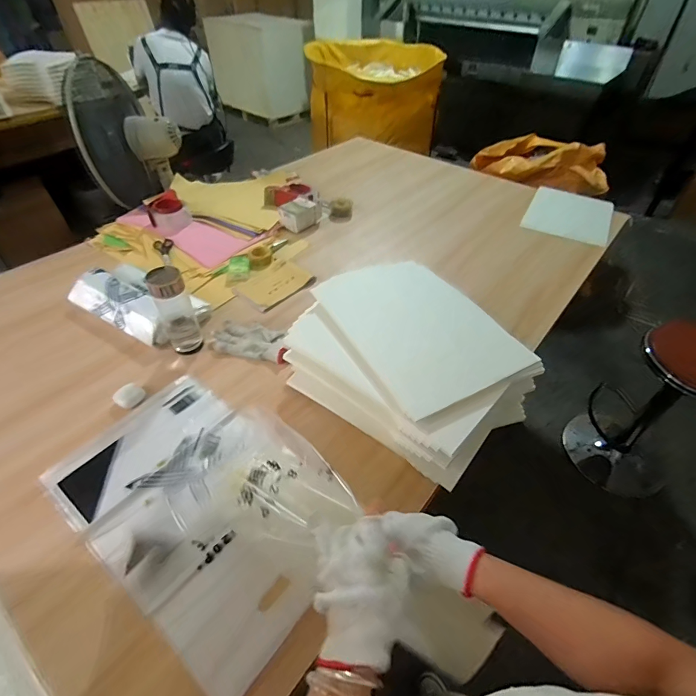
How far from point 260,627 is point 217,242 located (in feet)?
3.13

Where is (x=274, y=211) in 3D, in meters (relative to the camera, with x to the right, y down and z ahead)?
(-0.236, -0.436, 1.231)

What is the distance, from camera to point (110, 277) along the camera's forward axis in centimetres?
91.4

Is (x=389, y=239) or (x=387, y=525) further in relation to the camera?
(x=389, y=239)

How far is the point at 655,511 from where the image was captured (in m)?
1.36

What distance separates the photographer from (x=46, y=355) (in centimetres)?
84.9

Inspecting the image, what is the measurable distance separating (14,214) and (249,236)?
6.324 ft

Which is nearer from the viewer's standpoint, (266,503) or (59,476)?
(266,503)

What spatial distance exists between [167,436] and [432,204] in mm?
1234

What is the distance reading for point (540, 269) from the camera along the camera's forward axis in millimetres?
1215

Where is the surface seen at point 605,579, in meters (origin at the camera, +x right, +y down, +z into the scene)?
(1.015, 0.915, 1.520)

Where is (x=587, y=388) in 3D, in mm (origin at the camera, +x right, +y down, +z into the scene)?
(1092, 186, 1760)

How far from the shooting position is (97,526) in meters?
0.59

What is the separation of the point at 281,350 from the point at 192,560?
41.2 cm

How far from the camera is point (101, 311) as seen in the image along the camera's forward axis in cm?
88.1

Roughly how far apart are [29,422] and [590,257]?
4.771 ft

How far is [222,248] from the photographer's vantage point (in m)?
1.11

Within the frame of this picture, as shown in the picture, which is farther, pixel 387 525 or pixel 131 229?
pixel 131 229

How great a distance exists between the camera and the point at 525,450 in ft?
5.41

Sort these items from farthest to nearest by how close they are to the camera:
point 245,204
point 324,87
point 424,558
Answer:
1. point 324,87
2. point 245,204
3. point 424,558

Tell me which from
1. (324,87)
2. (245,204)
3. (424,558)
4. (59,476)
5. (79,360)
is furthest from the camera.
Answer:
(324,87)

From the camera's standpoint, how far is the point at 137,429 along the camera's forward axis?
714 mm

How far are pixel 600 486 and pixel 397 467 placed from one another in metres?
1.21
